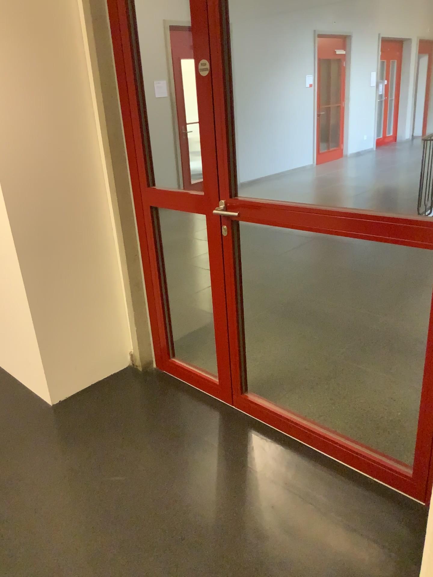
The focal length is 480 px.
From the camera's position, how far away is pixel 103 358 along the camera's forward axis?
9.18 ft

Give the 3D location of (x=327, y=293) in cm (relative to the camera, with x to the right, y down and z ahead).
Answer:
(88, 9, 376)

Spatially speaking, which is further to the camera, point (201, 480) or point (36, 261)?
point (36, 261)

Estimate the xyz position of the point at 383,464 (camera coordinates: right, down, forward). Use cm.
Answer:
(67, 73, 191)

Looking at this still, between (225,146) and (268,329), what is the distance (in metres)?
1.58

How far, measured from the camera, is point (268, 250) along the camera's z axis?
4762 millimetres

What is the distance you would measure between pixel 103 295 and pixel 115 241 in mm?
316

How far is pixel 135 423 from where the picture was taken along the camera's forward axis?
2395 mm

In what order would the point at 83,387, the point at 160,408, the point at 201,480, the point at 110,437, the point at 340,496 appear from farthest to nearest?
the point at 83,387
the point at 160,408
the point at 110,437
the point at 201,480
the point at 340,496

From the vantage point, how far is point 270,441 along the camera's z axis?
2193 mm

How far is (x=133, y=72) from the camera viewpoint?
2328 mm

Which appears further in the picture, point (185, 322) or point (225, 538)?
point (185, 322)

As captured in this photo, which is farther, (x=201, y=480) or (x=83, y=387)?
(x=83, y=387)

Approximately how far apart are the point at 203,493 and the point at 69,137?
1.75 meters

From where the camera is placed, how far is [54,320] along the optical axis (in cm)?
250

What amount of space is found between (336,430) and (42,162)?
186cm

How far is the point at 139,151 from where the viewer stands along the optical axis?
2.41 meters

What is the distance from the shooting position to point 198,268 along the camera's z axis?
3230mm

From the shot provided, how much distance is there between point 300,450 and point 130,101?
183 centimetres

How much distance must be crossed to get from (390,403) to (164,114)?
6.48 ft

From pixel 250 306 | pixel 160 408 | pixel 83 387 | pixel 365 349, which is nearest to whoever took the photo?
pixel 160 408

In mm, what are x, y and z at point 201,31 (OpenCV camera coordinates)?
(-57, -972, 1856)

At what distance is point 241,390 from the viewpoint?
2578 mm
